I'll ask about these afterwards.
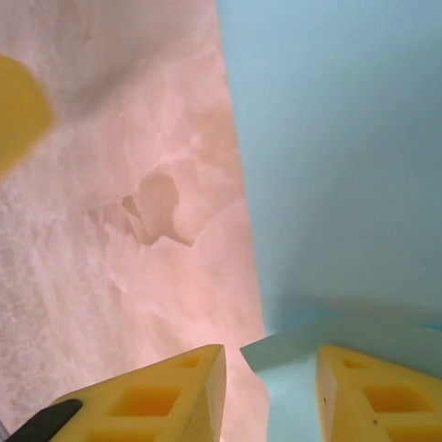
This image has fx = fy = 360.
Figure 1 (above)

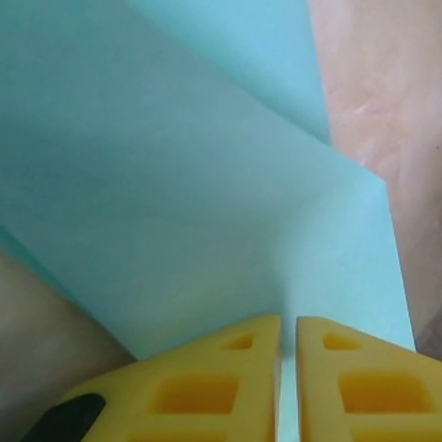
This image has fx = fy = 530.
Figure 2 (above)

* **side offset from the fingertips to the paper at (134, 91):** 20 mm left
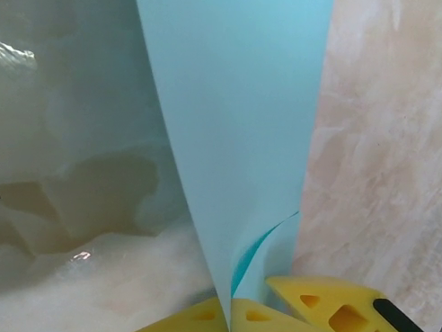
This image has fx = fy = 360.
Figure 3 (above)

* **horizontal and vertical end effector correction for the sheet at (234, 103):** 1 mm right; 48 mm up
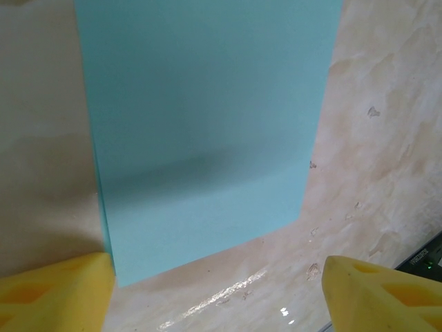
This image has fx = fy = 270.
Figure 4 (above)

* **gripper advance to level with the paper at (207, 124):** 23 mm
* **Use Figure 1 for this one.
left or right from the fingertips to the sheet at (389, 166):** Right
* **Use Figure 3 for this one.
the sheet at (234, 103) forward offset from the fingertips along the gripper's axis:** 38 mm
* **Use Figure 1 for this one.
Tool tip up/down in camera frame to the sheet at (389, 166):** Up
